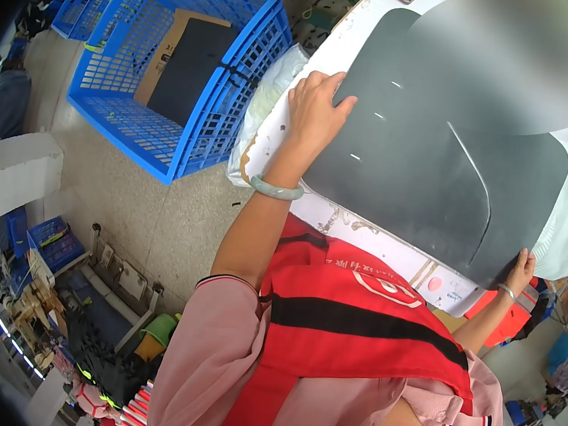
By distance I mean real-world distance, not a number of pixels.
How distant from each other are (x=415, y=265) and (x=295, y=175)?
29.1cm

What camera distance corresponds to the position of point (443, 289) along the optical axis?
0.395 metres

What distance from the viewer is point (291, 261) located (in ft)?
1.352

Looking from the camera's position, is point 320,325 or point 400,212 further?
point 400,212

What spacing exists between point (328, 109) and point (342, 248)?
222 millimetres

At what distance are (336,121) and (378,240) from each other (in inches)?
8.76

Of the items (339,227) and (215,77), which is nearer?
(339,227)

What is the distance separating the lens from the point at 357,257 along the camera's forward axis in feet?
1.214

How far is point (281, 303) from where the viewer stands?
0.735ft

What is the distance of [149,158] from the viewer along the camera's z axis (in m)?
0.619

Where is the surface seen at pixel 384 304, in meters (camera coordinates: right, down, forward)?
(0.110, 0.103, 0.231)

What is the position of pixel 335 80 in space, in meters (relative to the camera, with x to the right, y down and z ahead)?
(0.067, -0.189, 0.290)

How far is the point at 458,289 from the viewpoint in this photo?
1.281 feet

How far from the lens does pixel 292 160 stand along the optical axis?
29.4 centimetres

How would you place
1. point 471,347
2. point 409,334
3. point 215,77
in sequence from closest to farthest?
point 409,334, point 471,347, point 215,77

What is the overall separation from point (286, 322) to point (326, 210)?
22.6cm

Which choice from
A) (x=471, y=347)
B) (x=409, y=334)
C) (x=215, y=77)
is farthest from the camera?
(x=215, y=77)

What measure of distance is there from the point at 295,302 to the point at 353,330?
65mm

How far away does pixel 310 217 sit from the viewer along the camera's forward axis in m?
0.400

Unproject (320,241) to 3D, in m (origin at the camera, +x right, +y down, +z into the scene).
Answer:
(0.067, 0.053, 0.429)

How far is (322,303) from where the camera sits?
0.221 metres

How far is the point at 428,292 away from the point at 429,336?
0.843 ft
